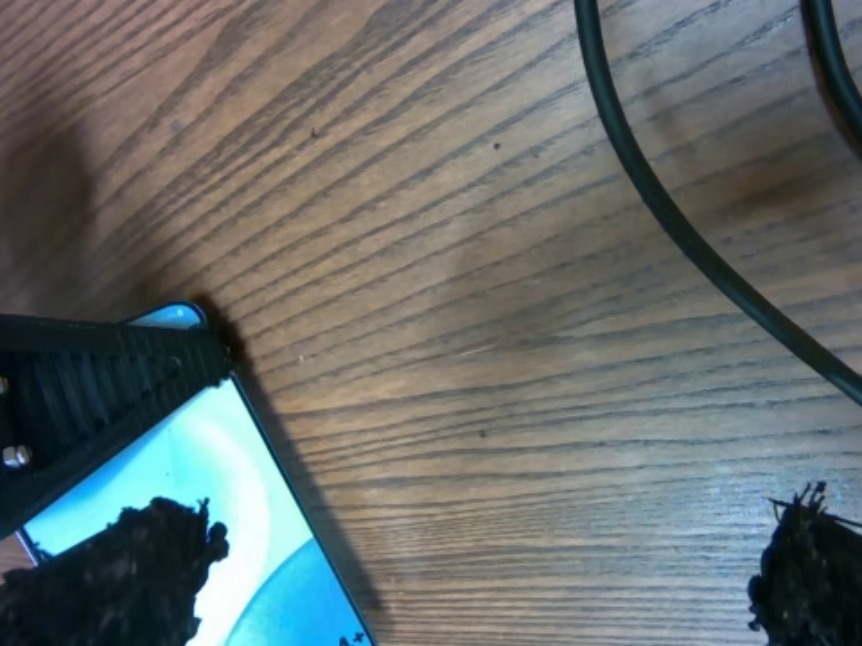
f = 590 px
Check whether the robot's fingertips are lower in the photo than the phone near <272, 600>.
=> No.
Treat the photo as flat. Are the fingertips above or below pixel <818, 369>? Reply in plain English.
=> In the photo, the fingertips are below pixel <818, 369>.
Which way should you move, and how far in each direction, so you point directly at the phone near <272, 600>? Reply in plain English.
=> Relative to where the gripper currently aims, the phone near <272, 600> lies 8.2 cm left and 11.3 cm down.
